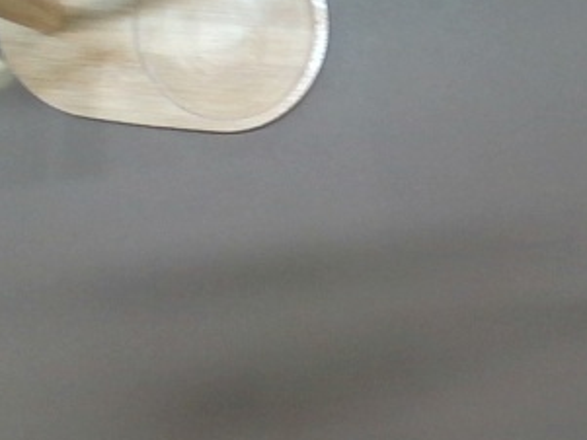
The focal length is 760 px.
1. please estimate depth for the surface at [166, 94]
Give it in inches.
20.2
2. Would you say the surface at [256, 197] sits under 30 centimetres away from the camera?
Nope.
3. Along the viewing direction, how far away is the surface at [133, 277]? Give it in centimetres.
53.7
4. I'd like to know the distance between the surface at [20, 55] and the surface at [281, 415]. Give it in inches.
12.1
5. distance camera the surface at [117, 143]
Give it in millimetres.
525
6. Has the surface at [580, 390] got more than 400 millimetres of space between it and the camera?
Yep.
